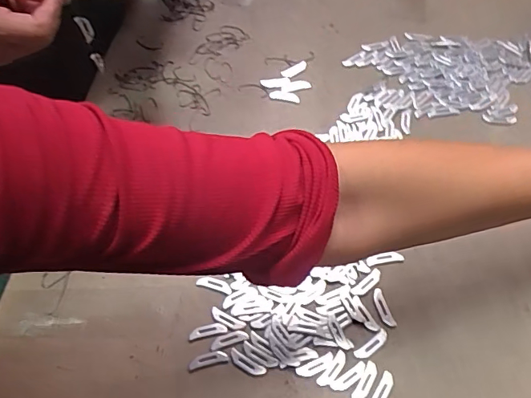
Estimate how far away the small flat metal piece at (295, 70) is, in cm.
58.2
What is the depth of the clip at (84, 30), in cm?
43.1
